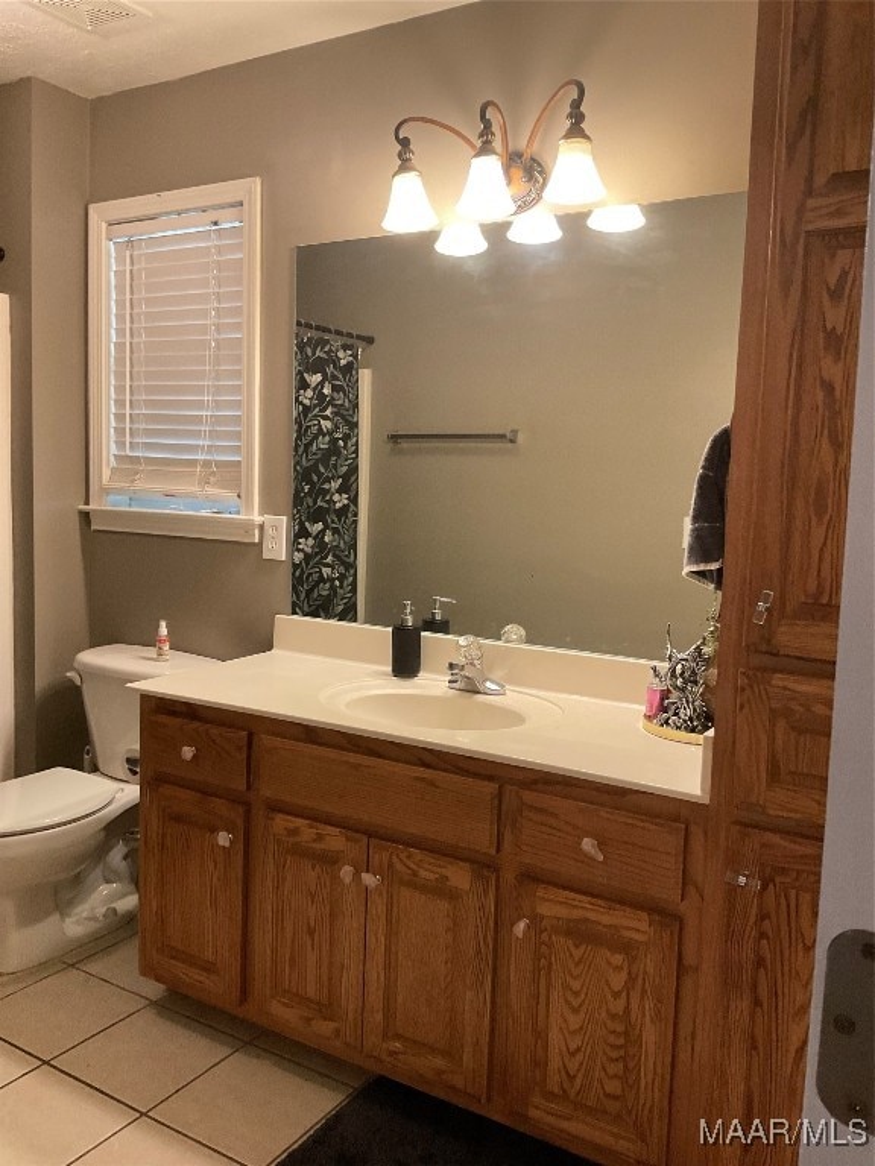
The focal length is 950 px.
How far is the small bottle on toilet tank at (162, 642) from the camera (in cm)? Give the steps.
Edge pixels: (162, 619), (162, 660)
Real span ≈ 11.8 cm
Span in the image = 660 − 619 = 41 px
Depth = focal length × real span / span in the image = 950 × 11.8 / 41 = 273.4 cm
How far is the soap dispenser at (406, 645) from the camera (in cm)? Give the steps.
Edge pixels: (406, 601), (406, 679)
Real span ≈ 19.4 cm
Span in the image = 679 − 601 = 78 px
Depth = focal length × real span / span in the image = 950 × 19.4 / 78 = 236.3 cm
